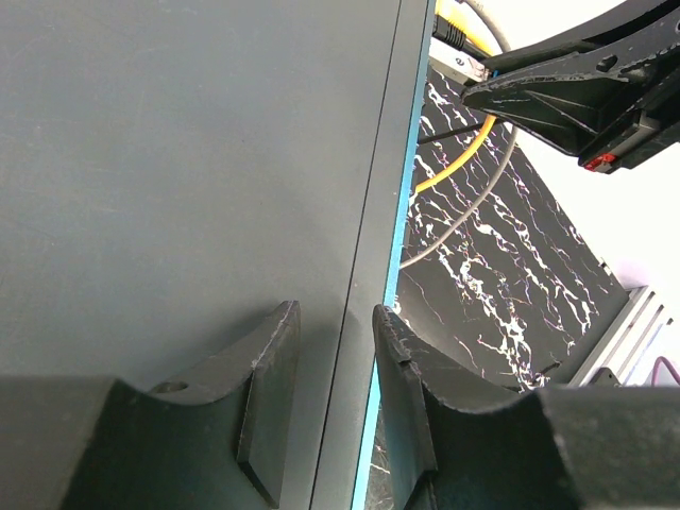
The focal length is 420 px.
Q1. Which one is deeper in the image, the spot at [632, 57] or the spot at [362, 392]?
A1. The spot at [632, 57].

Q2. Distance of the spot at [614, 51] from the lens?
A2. 19.8 cm.

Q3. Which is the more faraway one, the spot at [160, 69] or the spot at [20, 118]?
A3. The spot at [160, 69].

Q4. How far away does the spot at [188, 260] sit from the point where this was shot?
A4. 14.8 cm.

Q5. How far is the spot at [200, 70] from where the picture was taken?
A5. 16.6 cm.

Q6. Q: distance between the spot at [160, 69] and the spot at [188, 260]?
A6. 7.8 cm.

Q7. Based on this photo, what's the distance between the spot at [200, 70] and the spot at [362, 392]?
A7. 14.4 cm.

